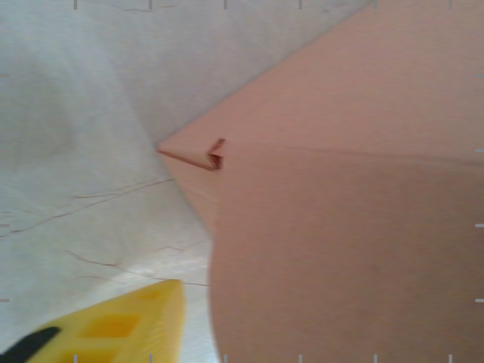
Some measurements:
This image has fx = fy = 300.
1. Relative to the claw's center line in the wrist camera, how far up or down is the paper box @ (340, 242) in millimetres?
42 millimeters up.
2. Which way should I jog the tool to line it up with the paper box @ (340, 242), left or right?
Right.
